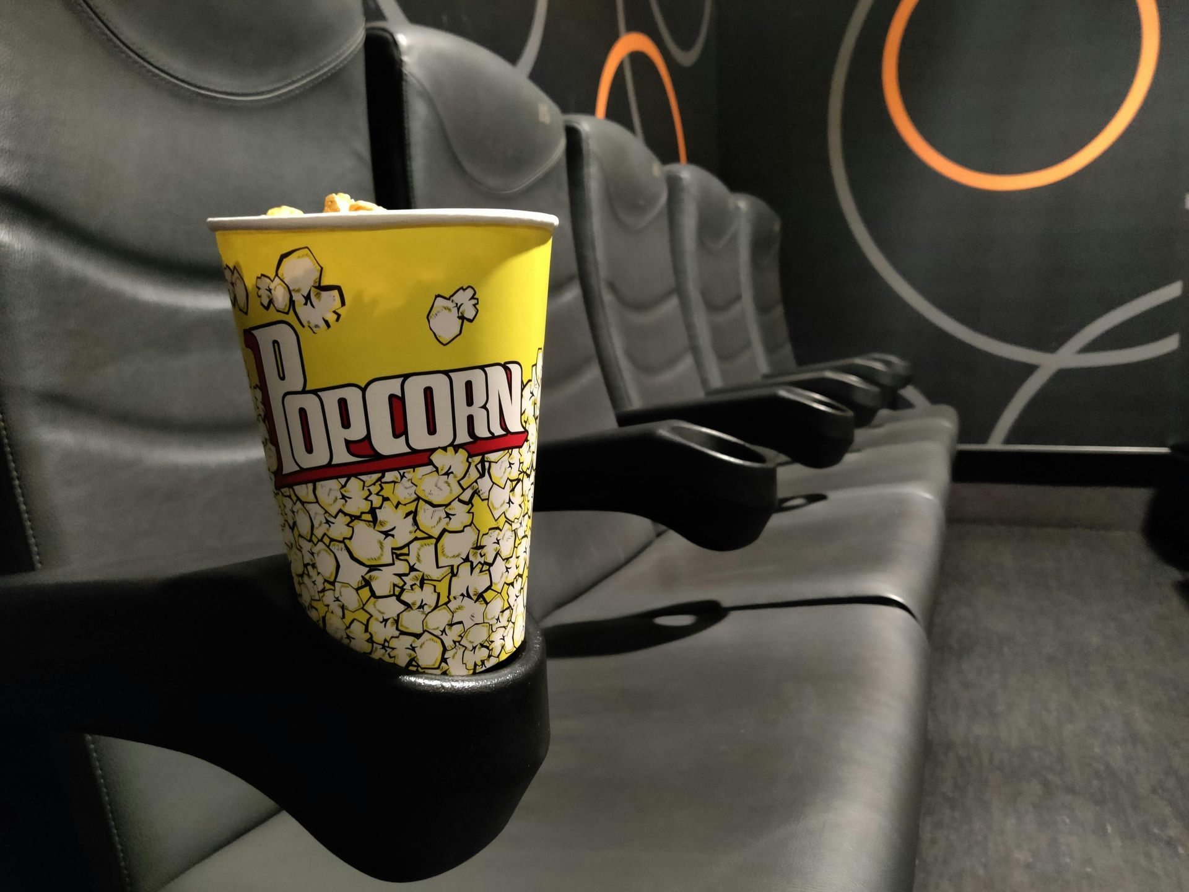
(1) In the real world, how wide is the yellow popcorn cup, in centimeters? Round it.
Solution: approx. 11 cm
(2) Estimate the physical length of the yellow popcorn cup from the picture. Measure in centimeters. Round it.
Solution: approx. 19 cm
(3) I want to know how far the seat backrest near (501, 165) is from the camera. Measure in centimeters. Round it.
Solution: approx. 96 cm
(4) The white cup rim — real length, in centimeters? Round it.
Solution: approx. 13 cm
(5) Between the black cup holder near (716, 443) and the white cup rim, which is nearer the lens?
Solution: the white cup rim
